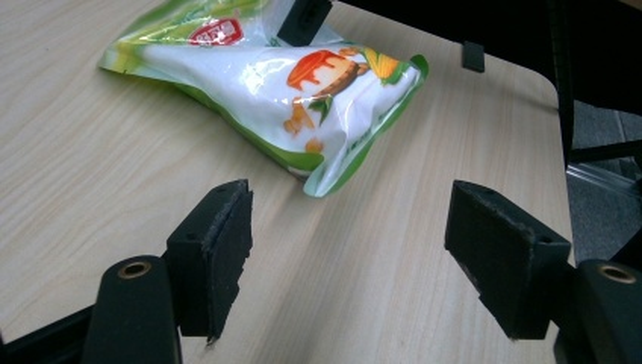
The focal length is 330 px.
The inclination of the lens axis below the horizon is 55°.
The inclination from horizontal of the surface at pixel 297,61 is 14°.
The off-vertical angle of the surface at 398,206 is 90°.
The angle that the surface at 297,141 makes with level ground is 51°.
